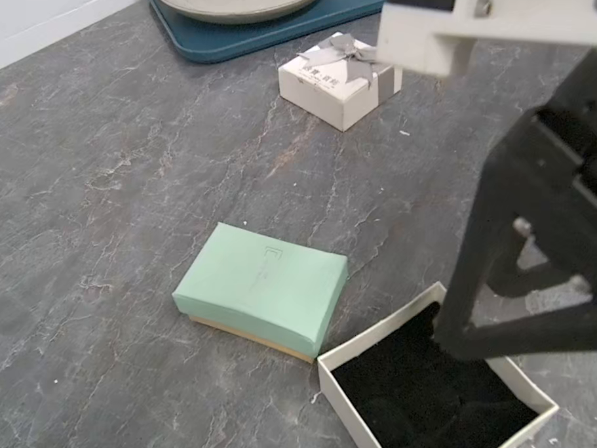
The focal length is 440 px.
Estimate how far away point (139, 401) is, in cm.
22.7
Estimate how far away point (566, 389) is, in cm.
21.8
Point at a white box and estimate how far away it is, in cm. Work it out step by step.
Pixel: (335, 92)
Edges: (279, 86), (385, 100)
Apparent size = √((385 - 279)² + (100 - 86)²) = 107 px
Actual size ≈ 8.9 cm
Depth = focal length × actual size / apparent size = 440 × 8.9 / 107 = 36.6 cm
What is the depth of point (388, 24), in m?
0.166
